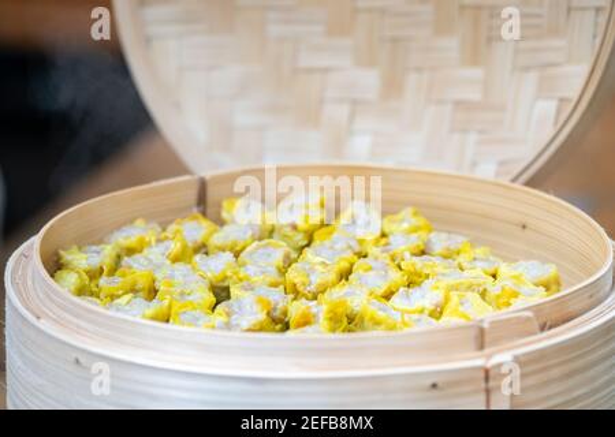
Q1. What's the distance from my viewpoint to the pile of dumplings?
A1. 0.839m

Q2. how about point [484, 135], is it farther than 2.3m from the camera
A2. no

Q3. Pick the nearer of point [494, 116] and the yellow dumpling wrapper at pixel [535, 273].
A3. the yellow dumpling wrapper at pixel [535, 273]

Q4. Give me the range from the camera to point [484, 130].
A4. 1.060m

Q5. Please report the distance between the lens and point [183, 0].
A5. 1.132m

